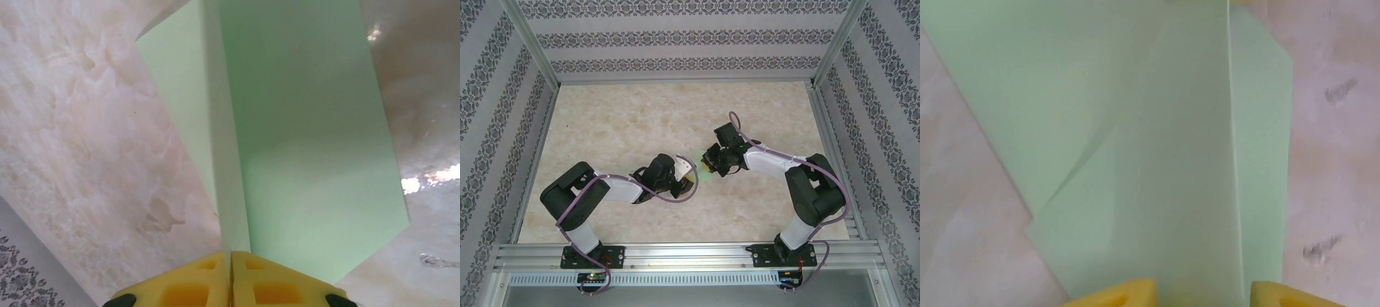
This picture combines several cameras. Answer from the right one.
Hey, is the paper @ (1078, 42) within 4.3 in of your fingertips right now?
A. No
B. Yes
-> B. Yes
